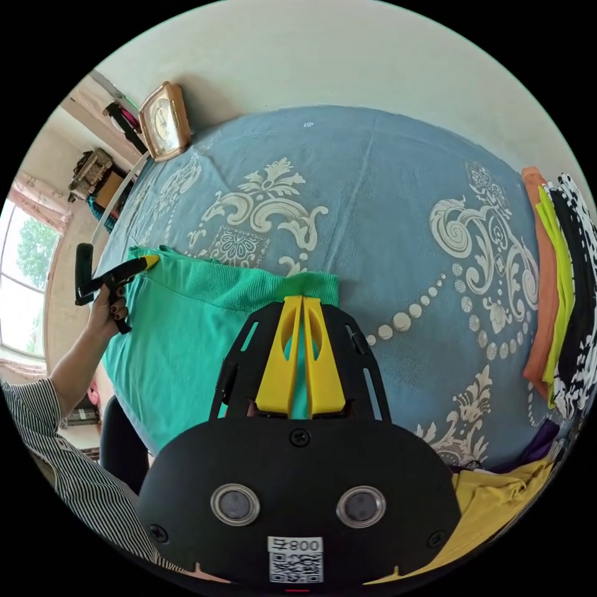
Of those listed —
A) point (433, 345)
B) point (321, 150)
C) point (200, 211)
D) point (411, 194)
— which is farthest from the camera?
point (200, 211)

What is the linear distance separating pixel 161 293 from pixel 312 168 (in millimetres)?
488

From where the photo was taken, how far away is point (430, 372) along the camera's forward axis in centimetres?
20.6

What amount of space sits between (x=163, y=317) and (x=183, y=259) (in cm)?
15.2

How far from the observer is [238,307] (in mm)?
293

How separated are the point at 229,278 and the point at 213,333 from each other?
0.107 metres

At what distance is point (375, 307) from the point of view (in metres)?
0.251

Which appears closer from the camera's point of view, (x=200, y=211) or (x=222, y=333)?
(x=222, y=333)

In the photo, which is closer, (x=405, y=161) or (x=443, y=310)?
(x=443, y=310)

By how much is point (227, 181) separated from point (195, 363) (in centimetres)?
48.4

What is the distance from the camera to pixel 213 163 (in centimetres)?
46.0

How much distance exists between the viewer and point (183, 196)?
1.568ft

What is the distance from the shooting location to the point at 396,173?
27.7cm

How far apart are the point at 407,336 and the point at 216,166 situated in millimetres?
718

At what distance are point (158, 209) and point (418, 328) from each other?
0.943 meters

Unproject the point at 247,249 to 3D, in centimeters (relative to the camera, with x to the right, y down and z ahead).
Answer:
(-11.0, -11.2, 34.0)

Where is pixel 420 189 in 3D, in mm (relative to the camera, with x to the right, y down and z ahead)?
(242, -231, 259)

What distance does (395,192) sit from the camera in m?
0.273

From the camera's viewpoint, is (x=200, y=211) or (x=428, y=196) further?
(x=200, y=211)

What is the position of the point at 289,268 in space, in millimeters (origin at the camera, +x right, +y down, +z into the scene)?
(-21, -62, 305)

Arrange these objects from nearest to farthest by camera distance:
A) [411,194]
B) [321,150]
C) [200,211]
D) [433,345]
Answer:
[433,345] < [411,194] < [321,150] < [200,211]

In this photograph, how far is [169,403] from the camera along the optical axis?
0.934 feet

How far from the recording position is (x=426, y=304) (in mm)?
229
